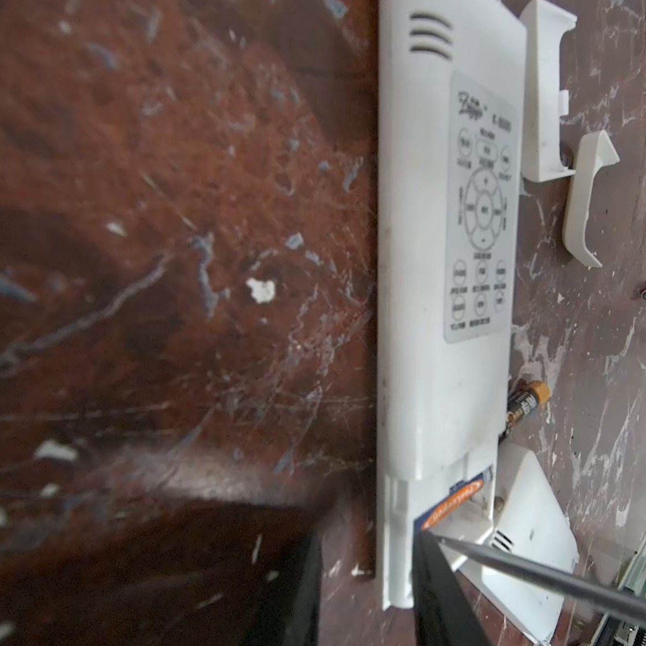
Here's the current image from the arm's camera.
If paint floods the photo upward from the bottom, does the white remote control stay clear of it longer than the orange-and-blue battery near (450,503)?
yes
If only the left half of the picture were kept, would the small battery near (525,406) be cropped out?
yes
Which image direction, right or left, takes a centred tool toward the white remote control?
right
